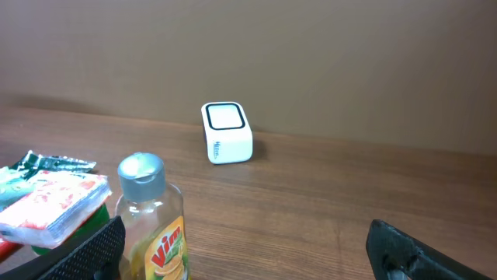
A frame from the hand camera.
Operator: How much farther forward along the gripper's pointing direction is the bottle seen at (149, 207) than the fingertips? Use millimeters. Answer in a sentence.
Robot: Along the tool axis, the bottle seen at (149, 207) sits beyond the tool tip by 76 mm.
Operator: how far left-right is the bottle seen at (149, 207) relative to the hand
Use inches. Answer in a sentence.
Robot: To line the gripper up with the bottle seen at (149, 207), it needs to move 2.8 in to the left.
